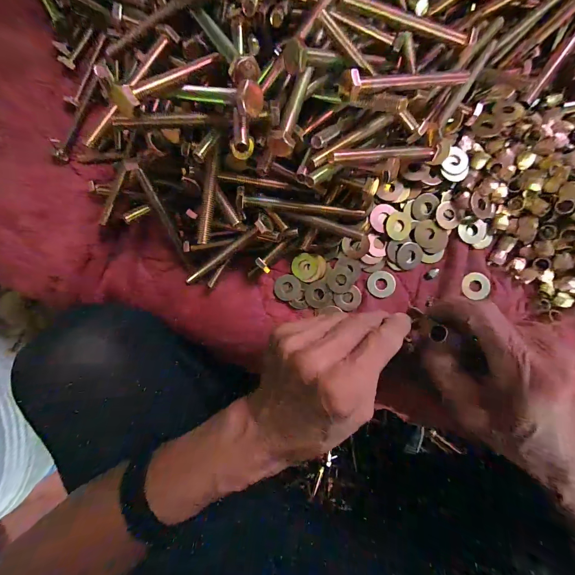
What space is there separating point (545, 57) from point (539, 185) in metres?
0.115

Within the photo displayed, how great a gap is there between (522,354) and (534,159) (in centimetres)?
17.7

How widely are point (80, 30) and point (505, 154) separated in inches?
16.58

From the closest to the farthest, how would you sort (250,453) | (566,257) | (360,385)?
(360,385) < (250,453) < (566,257)

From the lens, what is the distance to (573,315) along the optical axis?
0.247 m

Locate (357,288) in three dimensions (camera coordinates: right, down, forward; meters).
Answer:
(0.065, 0.001, 0.264)

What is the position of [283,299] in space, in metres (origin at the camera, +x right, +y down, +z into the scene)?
(-0.004, 0.012, 0.271)

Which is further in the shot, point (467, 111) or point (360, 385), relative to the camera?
point (467, 111)

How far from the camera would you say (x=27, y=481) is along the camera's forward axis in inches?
17.37

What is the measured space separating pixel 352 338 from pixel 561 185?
0.724 ft

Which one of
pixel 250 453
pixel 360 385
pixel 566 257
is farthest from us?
pixel 566 257

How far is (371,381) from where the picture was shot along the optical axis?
6.88 inches

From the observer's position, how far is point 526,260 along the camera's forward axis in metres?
0.249

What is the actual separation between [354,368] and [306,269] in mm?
120

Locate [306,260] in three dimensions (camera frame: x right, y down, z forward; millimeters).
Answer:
(17, -25, 268)

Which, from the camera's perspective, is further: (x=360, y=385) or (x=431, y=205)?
(x=431, y=205)

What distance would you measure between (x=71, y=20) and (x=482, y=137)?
1.334 feet

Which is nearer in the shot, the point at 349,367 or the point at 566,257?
the point at 349,367

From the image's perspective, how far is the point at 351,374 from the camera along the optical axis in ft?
0.553

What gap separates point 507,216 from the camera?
0.252 m

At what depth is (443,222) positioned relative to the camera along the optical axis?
256 millimetres

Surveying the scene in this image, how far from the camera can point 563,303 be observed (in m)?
0.248

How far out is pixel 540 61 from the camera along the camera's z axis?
0.246 m
